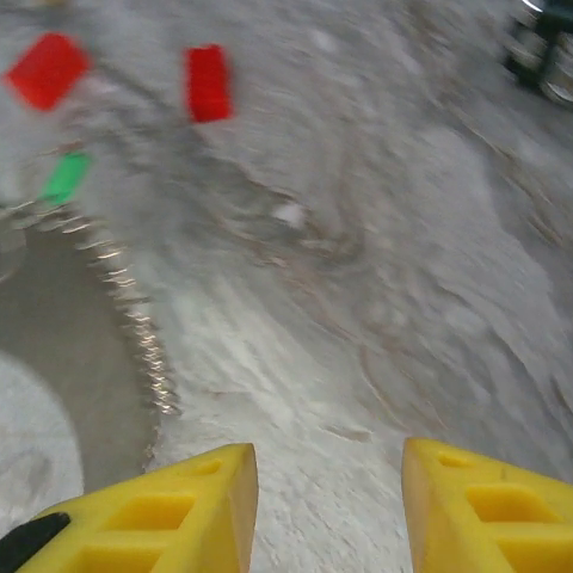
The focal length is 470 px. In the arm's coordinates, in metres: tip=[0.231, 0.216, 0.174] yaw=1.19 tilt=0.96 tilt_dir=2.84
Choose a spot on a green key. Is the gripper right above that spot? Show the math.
Green key: pixel (67, 176)
Going straight down, the gripper lands at: (365, 513)
Gap right in the image ~ -0.212 m
Gap up in the image ~ 0.233 m
Image right, in the arm's axes = (cos(yaw), sin(yaw)) = (cos(1.19), sin(1.19)) = (0.372, 0.928)
Image up, in the arm's axes = (-sin(yaw), cos(yaw)) = (-0.928, 0.372)
Move = gap right * image right + gap up * image up = -0.212 * (0.372, 0.928) + 0.233 * (-0.928, 0.372) = (-0.295, -0.110) m
Goal = tip + move = (0.231, 0.216) + (-0.295, -0.110) = (-0.064, 0.106) m
Distance to move = sqrt((-0.295)**2 + (-0.110)**2) = 0.315 m
Lined up (within 0.02 m)? 0.315 >= 0.02, so no
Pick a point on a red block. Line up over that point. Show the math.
Red block: pixel (54, 65)
Going straight down, the gripper lands at: (365, 513)
Gap right in the image ~ -0.236 m
Gap up in the image ~ 0.333 m
Image right, in the arm's axes = (cos(yaw), sin(yaw)) = (cos(1.19), sin(1.19)) = (0.372, 0.928)
Image up, in the arm's axes = (-sin(yaw), cos(yaw)) = (-0.928, 0.372)
Move = gap right * image right + gap up * image up = -0.236 * (0.372, 0.928) + 0.333 * (-0.928, 0.372) = (-0.397, -0.095) m
Goal = tip + move = (0.231, 0.216) + (-0.397, -0.095) = (-0.166, 0.121) m
Distance to move = sqrt((-0.397)**2 + (-0.095)**2) = 0.408 m
Lined up to begin with (within 0.02 m)? 0.408 >= 0.02, so no
